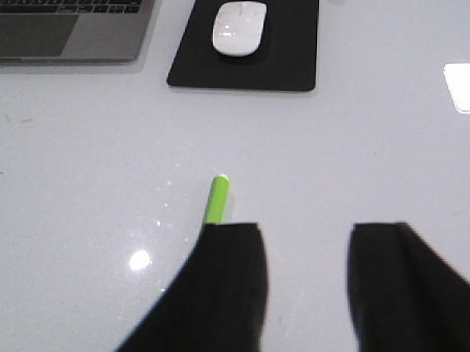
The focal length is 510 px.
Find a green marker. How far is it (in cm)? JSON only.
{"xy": [220, 184], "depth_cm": 44.5}
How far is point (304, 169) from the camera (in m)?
0.48
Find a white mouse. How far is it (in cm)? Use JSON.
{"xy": [239, 19], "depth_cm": 60.9}
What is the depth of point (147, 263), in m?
0.41
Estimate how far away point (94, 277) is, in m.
0.40
